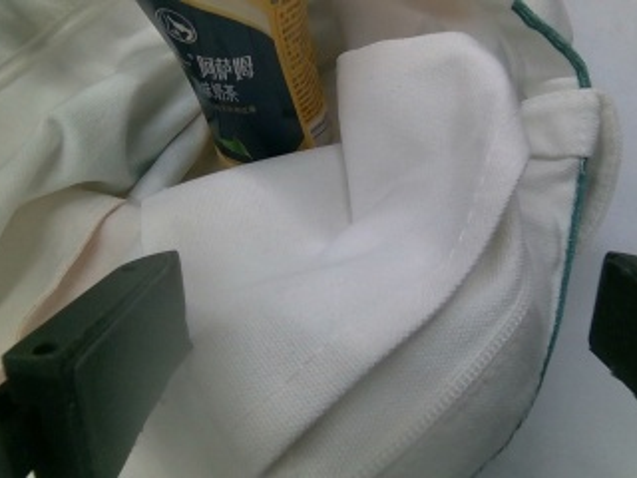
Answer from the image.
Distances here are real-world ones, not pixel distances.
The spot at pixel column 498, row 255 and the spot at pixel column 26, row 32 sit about 9 inches from each other.
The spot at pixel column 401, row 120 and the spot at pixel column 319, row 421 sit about 4 inches from each other.
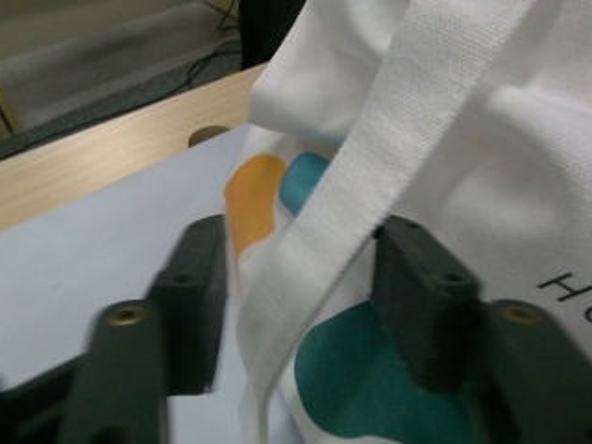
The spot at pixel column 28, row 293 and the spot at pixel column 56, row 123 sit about 53 inches from each other.
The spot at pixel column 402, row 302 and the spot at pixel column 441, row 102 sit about 2 inches from each other.
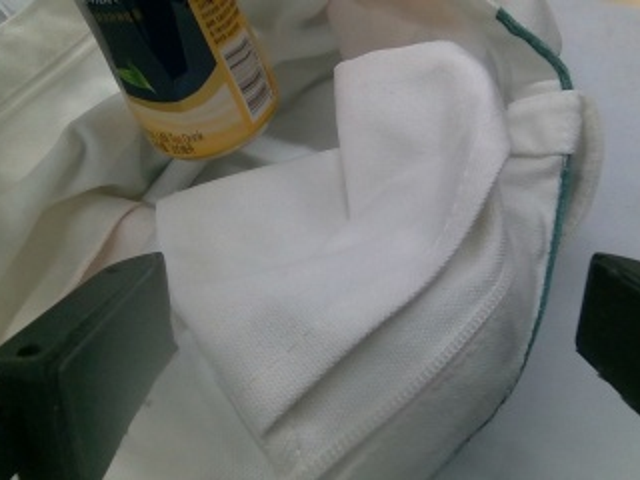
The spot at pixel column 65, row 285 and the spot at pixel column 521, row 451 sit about 8 inches from each other.
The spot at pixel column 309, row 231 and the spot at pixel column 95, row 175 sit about 4 inches from each other.
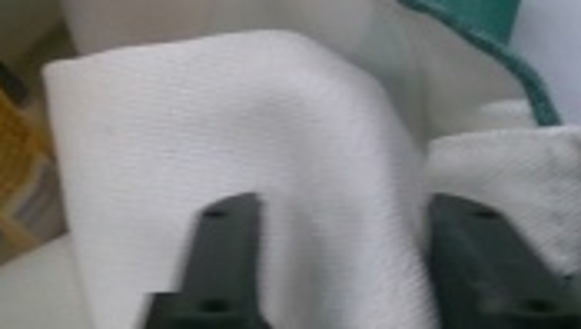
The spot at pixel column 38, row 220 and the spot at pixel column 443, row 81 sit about 3 inches from each other.
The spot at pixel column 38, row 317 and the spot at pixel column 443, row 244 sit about 3 inches from each other.
